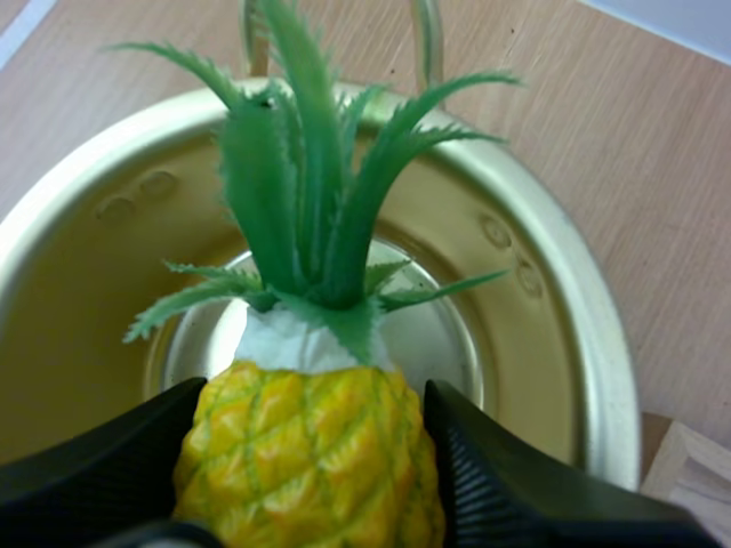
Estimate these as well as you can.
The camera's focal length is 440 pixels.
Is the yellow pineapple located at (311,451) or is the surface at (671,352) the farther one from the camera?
surface at (671,352)

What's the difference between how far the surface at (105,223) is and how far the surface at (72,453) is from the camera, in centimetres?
5.1

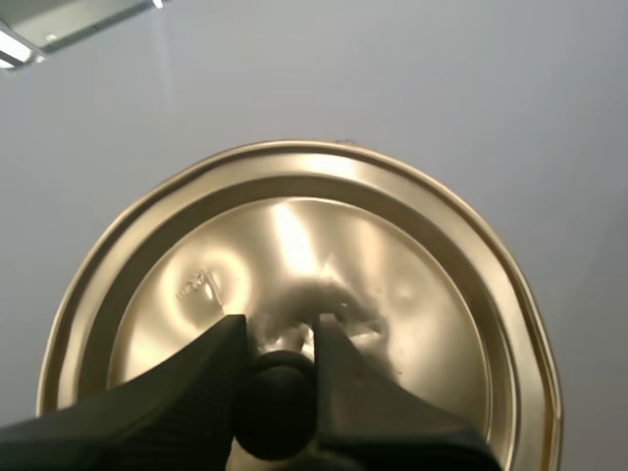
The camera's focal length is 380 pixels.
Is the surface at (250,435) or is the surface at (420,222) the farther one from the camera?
surface at (420,222)

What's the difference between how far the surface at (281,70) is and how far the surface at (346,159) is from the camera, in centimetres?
12.5

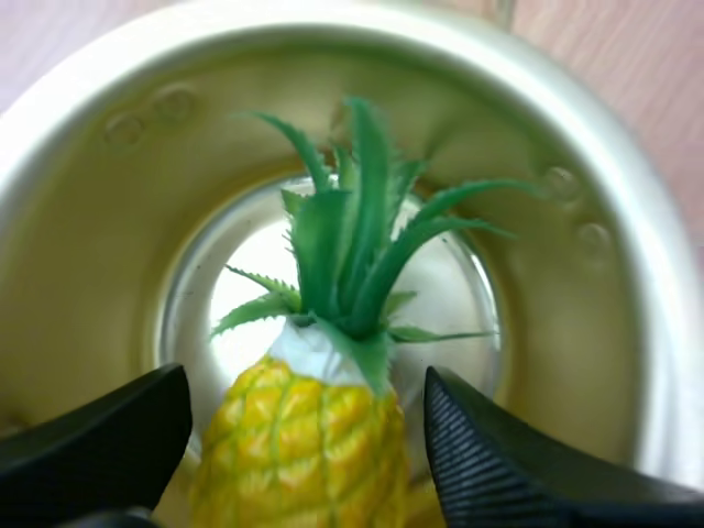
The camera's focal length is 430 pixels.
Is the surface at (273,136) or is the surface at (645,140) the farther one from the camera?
surface at (645,140)

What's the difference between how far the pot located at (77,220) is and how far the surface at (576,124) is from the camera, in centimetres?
3.0

